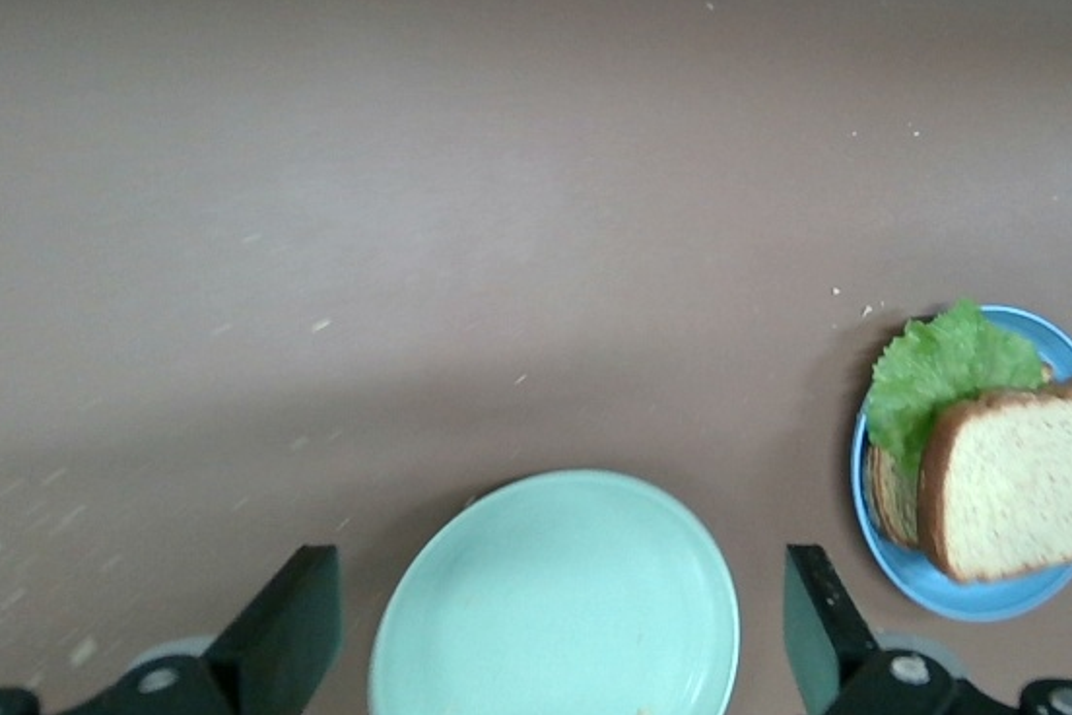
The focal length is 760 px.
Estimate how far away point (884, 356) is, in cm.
44.6
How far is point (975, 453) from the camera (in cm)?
41.9
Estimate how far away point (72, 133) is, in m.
0.364
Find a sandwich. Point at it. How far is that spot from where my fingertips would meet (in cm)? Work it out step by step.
Where the fingertips would meet: pixel (564, 560), depth ~ 16.4 cm
Sandwich: pixel (1005, 473), depth ~ 43.0 cm
Ahead = object depth - fingertip depth = 43.0 - 16.4 = 26.6 cm
Right of the fingertips ~ 23.6 cm
Down from the fingertips ~ 5.1 cm
Straight-line distance = sqrt(ahead**2 + right**2 + down**2) = sqrt(26.6**2 + 23.6**2 + 5.1**2) = 35.9 cm
